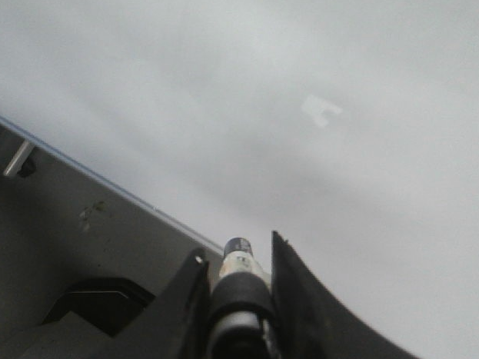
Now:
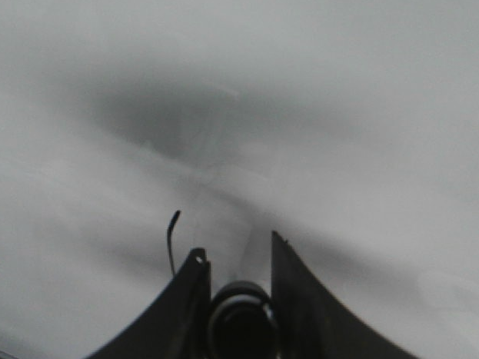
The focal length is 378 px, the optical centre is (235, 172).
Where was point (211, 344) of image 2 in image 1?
on the gripper
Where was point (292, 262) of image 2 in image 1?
on the gripper
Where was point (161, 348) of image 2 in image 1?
on the gripper
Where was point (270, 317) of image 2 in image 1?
on the gripper
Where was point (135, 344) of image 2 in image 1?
on the gripper
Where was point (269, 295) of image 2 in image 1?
on the gripper
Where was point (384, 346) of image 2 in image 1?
on the gripper
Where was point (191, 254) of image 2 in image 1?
on the gripper
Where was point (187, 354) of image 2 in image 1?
on the gripper
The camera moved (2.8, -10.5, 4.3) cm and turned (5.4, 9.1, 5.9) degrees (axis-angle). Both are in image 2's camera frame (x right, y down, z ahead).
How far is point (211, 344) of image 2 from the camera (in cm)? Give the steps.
In image 1: it moves with the camera, so can't triangulate
Depth by eye ≈ 6.7 cm
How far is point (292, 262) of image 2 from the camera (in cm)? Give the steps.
In image 1: it moves with the camera, so can't triangulate
Depth by eye ≈ 10.3 cm
